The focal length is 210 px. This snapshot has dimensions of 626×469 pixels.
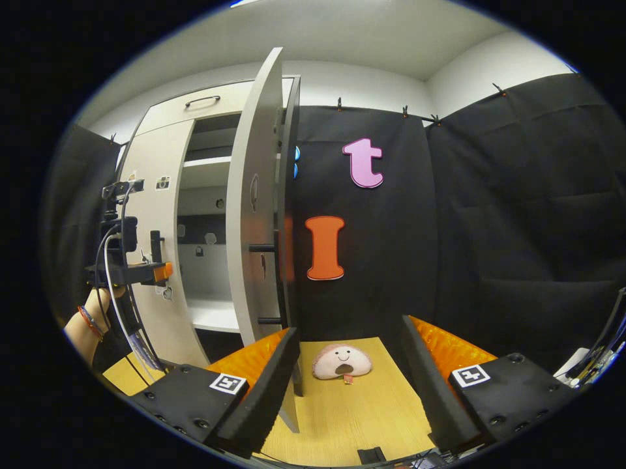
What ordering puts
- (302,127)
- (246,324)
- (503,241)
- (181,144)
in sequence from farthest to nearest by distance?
(302,127)
(503,241)
(181,144)
(246,324)

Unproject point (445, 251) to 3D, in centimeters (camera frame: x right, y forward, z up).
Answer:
(68.7, 93.1, -10.2)

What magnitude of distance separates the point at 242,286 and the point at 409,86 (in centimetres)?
188.9

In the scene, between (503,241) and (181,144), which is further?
(503,241)

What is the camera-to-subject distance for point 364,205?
3.080ft

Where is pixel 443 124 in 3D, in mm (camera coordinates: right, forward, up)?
(726, 886, 750)

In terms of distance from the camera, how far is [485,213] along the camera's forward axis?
0.702 metres

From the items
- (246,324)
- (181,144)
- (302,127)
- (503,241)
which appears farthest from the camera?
(302,127)

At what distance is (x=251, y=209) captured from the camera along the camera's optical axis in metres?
0.241

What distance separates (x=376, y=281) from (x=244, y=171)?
2.924 feet

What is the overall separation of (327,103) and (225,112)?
872mm

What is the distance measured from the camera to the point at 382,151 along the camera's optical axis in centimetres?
94.3

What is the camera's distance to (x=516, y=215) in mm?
539

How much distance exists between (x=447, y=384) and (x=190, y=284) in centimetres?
90.5

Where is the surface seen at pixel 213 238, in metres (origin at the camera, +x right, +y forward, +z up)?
(-0.391, 0.753, -0.014)

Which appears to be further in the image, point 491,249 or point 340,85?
point 340,85

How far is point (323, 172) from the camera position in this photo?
0.926 meters

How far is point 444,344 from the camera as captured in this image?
0.284ft

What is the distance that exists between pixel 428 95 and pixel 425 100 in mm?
114

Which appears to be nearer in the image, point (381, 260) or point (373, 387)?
point (373, 387)

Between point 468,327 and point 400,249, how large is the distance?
61.6 cm

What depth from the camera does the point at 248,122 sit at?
19.5 centimetres

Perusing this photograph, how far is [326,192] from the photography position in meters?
0.930
